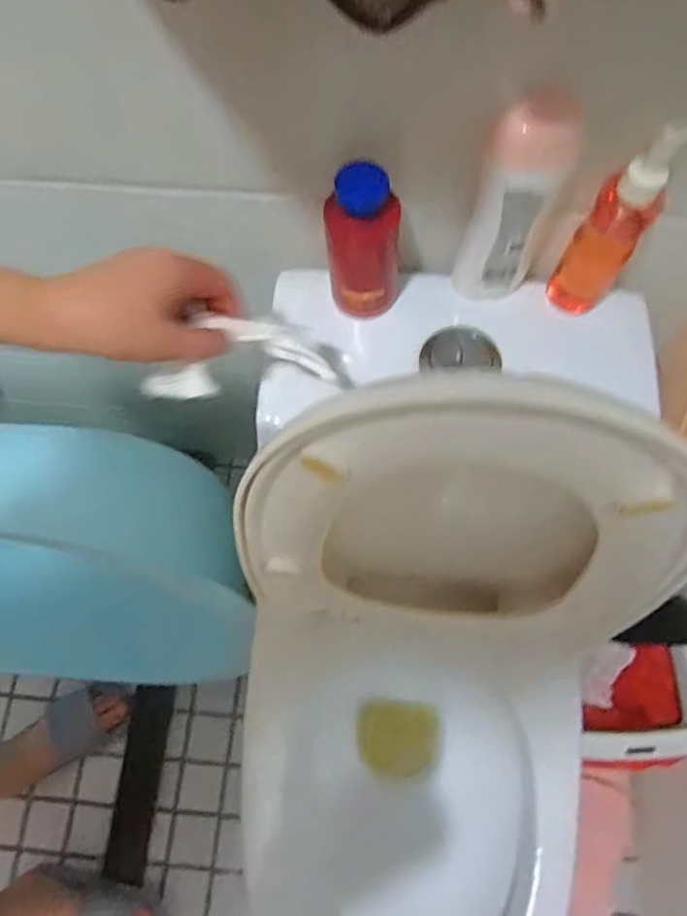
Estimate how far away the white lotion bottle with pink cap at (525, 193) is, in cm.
42.1
